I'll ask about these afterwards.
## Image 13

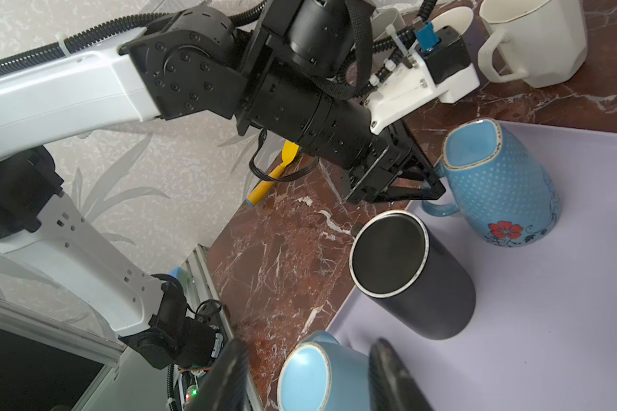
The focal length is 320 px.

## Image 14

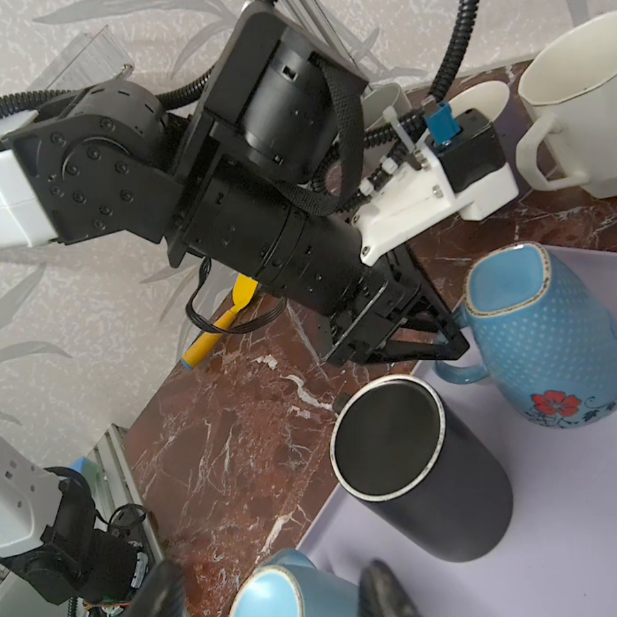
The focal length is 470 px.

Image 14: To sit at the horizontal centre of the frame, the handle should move left.
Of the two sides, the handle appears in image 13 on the right.
